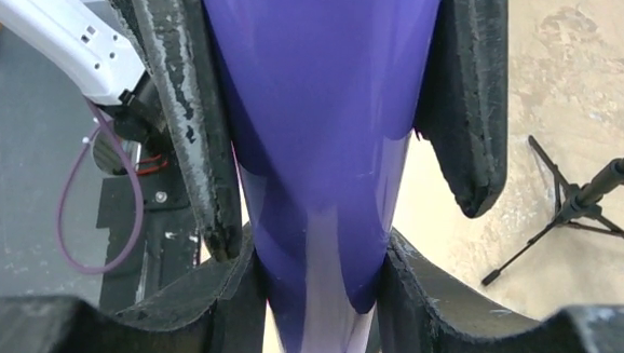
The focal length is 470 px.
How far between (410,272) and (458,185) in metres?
0.031

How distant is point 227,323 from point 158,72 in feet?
0.131

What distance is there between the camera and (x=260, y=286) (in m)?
0.113

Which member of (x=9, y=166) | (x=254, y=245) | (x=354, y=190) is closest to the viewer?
(x=354, y=190)

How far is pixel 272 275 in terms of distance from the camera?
109 mm

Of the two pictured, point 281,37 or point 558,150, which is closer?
point 281,37

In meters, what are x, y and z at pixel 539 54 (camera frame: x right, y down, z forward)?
(0.306, -0.164, 0.608)

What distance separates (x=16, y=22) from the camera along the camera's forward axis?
0.394 metres

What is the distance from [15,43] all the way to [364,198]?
31.81 inches

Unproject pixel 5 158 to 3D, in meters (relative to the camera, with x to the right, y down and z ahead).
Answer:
(-0.409, -0.025, 0.638)

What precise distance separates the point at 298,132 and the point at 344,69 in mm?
13

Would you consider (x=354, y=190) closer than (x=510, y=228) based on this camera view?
Yes

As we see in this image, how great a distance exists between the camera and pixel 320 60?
59 mm

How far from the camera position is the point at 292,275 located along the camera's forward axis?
103mm

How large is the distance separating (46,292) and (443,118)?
1.980 ft

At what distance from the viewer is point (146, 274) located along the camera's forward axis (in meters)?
0.555

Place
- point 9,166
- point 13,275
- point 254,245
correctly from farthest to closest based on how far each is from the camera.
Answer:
point 9,166 → point 13,275 → point 254,245

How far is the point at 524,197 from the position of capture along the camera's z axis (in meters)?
0.540

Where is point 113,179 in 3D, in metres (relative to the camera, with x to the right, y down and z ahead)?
(-0.251, 0.003, 0.605)

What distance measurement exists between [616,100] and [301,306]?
0.614m

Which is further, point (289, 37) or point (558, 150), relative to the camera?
point (558, 150)

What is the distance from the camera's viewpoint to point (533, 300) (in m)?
0.497

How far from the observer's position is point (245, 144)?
0.075m
